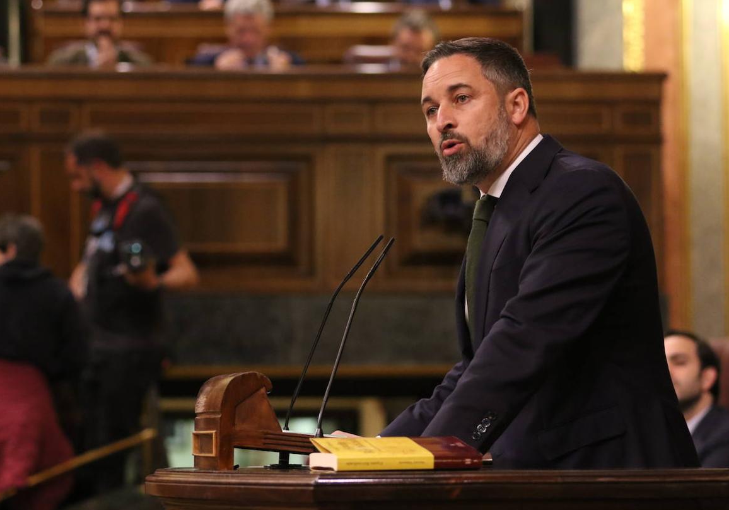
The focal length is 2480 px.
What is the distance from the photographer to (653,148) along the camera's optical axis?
13327 millimetres

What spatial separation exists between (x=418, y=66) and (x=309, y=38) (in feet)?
12.5

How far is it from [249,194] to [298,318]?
0.84 m

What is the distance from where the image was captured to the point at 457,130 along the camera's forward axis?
14.8 feet

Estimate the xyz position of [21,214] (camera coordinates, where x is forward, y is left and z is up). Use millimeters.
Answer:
(12954, 1790, 214)

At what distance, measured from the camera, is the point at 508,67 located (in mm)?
4550

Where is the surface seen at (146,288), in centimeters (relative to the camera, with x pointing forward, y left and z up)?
(1048, 92, -14)

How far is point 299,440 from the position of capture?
3723 mm

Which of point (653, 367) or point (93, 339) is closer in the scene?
point (653, 367)

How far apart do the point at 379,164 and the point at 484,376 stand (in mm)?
9337

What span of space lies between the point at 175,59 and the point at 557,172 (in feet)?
43.6

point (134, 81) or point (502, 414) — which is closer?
point (502, 414)

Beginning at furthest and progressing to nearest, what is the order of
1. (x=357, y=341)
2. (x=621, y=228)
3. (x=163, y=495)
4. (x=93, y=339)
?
(x=357, y=341) > (x=93, y=339) > (x=621, y=228) > (x=163, y=495)

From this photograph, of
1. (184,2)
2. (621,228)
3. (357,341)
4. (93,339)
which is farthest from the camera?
(184,2)

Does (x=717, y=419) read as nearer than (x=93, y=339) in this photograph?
Yes

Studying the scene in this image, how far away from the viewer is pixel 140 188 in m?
10.9

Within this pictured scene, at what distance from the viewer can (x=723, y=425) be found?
7.75 m

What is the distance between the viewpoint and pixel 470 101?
4.52m

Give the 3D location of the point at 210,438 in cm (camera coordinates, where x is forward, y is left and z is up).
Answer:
(356, 22, -26)

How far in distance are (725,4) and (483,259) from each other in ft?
31.7

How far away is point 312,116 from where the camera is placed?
13.2 metres

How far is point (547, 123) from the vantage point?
13140mm

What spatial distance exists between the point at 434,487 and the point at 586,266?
3.22 feet
